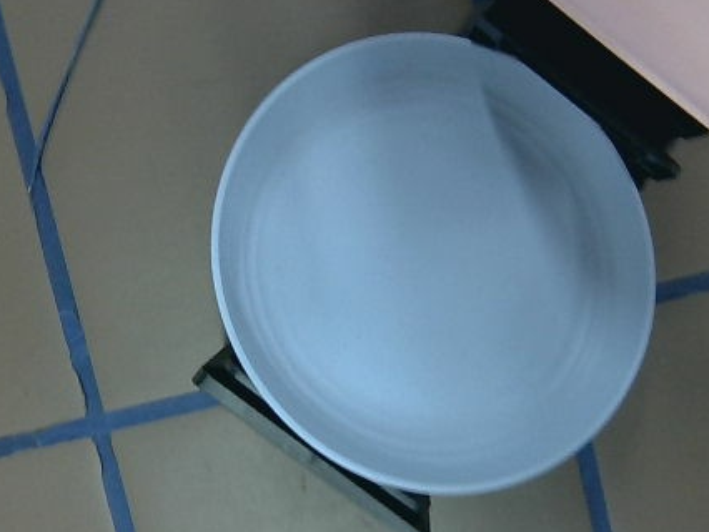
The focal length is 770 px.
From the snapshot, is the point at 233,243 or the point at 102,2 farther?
the point at 102,2

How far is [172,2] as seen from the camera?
0.389m

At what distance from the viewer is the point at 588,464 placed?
394 millimetres

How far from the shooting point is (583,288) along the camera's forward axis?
14.42 inches

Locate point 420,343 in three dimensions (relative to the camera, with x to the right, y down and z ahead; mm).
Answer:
(32, 37, 368)

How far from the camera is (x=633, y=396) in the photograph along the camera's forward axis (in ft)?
1.291

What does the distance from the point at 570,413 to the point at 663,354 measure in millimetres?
83

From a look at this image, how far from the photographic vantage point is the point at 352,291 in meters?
0.367

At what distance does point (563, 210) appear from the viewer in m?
0.373

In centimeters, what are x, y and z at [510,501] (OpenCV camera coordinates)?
(8.1, 12.3, 39.4)

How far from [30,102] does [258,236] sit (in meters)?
0.139

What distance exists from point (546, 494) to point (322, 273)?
0.167 metres

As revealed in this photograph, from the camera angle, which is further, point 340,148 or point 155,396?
point 155,396

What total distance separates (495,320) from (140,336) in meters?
0.178

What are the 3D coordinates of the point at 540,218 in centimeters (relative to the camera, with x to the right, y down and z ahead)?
(9.1, -2.3, 37.6)

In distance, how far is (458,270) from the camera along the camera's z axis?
0.376m

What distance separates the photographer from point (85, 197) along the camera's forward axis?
0.391 metres

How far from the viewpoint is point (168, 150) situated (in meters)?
0.390

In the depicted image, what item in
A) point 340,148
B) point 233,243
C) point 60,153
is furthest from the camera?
point 60,153

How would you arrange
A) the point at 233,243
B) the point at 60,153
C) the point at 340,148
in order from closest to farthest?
the point at 233,243
the point at 340,148
the point at 60,153

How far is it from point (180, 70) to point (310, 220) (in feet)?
0.334

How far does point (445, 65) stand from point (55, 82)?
7.49 inches

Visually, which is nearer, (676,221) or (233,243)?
(233,243)
